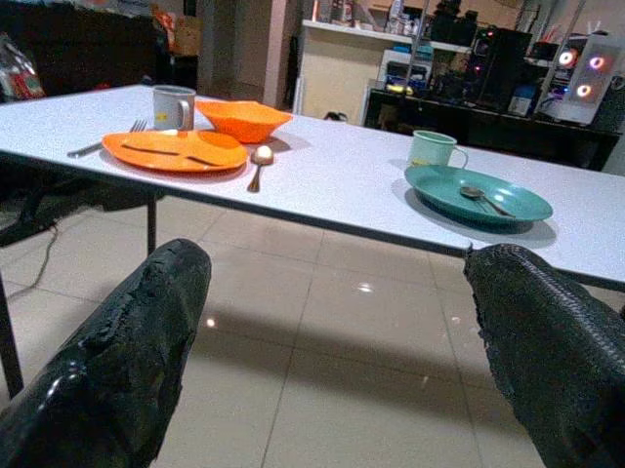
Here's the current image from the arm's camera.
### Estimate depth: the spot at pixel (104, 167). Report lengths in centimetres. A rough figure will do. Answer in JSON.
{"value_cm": 53}

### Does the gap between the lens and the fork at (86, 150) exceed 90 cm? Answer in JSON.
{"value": false}

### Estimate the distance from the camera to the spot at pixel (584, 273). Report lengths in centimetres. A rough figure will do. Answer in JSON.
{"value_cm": 46}

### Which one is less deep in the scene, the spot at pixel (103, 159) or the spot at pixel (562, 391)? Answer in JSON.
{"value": "spot at pixel (562, 391)"}

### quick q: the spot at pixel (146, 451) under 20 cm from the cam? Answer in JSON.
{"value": true}

